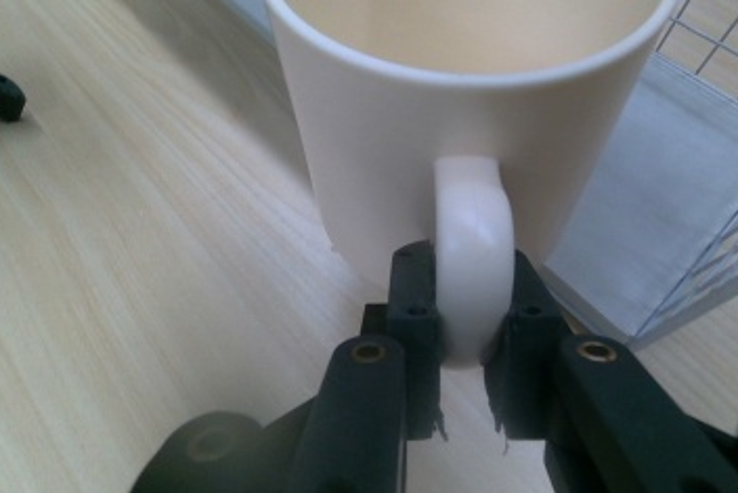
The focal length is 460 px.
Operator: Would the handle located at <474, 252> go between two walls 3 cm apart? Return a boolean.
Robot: true
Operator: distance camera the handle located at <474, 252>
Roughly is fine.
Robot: Estimated at 7 cm.
